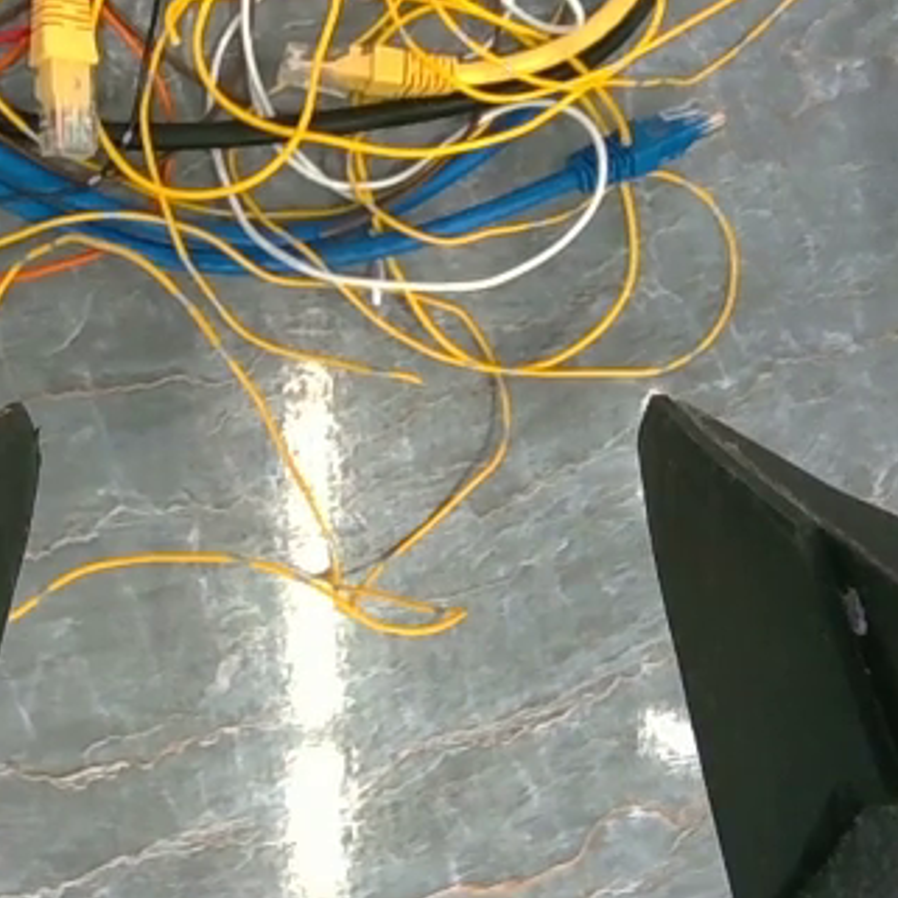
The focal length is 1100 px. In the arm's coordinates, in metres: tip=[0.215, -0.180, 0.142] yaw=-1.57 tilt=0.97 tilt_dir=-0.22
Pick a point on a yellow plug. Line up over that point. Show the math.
Yellow plug: at (62, 40)
Where the gripper would land: (181, 402)
Gap right in the image ~ -0.031 m
Gap up in the image ~ 0.082 m
Image right, in the arm's axes = (cos(yaw), sin(yaw)) = (cos(-1.57), sin(-1.57)) = (0.001, -1.000)
Image up, in the arm's axes = (-sin(yaw), cos(yaw)) = (1.000, 0.001)
Move = gap right * image right + gap up * image up = -0.031 * (0.001, -1.000) + 0.082 * (1.000, 0.001) = (0.082, 0.031) m
Goal = tip + move = (0.215, -0.180) + (0.082, 0.031) = (0.297, -0.149) m
Length of the move = sqrt(0.082**2 + 0.031**2) = 0.088 m
Lined up before the move (within 0.02 m)? 0.088 >= 0.02, so no
